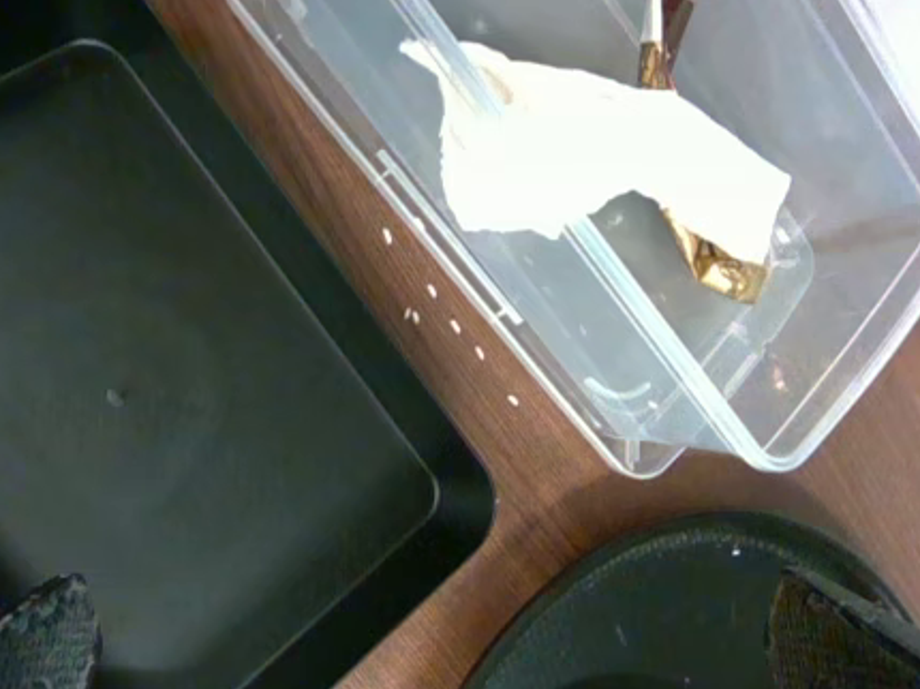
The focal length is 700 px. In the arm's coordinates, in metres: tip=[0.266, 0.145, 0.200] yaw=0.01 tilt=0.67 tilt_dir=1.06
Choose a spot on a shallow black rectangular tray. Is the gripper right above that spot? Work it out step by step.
Shallow black rectangular tray: pixel (86, 386)
Going straight down, the gripper lands at: (250, 496)
Error right in the image ≈ -0.066 m
Error up in the image ≈ 0.044 m
Image right, in the arm's axes = (cos(yaw), sin(yaw)) = (cos(0.01), sin(0.01)) = (1.000, 0.010)
Image up, in the arm's axes = (-sin(yaw), cos(yaw)) = (-0.010, 1.000)
Move = error right * image right + error up * image up = -0.066 * (1.000, 0.010) + 0.044 * (-0.010, 1.000) = (-0.066, 0.043) m
Target = tip + move = (0.266, 0.145) + (-0.066, 0.043) = (0.200, 0.188) m
Distance to move = sqrt((-0.066)^2 + 0.043^2) = 0.079 m
Lined up (within 0.02 m)? 0.079 >= 0.02, so no
